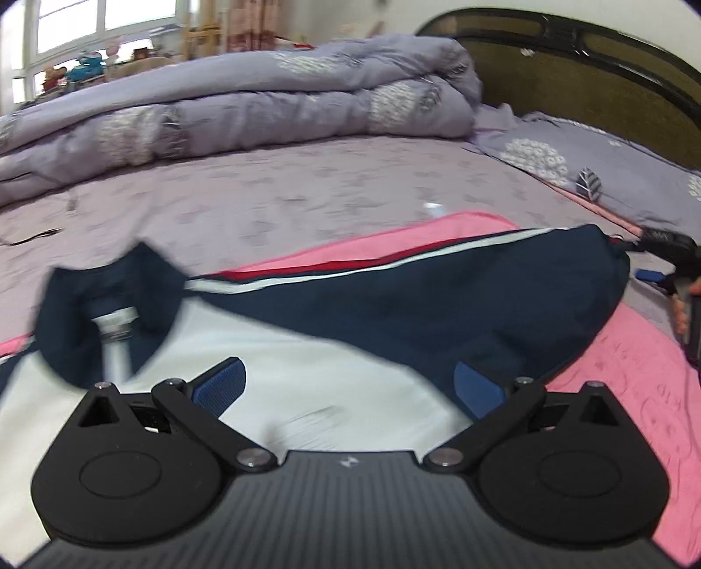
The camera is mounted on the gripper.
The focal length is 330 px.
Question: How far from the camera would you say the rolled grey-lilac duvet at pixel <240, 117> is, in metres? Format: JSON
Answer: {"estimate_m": 0.602}

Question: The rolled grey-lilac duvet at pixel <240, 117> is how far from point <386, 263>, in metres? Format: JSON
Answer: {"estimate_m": 0.517}

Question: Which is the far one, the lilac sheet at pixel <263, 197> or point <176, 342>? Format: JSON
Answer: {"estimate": "lilac sheet at pixel <263, 197>"}

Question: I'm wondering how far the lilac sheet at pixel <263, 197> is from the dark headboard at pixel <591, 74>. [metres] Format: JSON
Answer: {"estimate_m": 1.035}

